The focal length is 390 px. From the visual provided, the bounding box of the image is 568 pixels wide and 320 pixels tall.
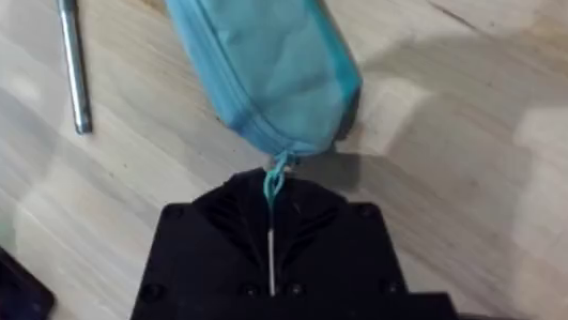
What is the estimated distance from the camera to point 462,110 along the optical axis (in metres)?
0.24

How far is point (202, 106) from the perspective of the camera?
0.939ft

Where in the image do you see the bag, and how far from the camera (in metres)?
(258,45), 0.185 metres

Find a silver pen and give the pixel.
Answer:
(71, 45)

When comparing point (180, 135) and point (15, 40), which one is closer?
point (180, 135)

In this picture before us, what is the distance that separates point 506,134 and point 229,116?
0.16 m

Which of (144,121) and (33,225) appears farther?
(33,225)

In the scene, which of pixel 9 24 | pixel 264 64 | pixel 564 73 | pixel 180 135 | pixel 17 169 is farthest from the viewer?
pixel 17 169

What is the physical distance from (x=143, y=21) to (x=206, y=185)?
0.13m

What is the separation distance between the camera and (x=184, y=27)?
0.592ft

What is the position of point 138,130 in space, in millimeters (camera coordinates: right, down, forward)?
(-116, -24, 307)

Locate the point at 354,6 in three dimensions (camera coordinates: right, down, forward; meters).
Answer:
(0.043, -0.095, 0.242)

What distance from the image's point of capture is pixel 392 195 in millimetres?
258

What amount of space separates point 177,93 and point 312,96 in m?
0.13

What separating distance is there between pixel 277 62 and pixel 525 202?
0.552 feet

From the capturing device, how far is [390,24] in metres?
0.24

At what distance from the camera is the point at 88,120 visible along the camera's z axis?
316mm

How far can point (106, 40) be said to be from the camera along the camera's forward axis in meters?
0.30

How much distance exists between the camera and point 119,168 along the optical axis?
12.58 inches
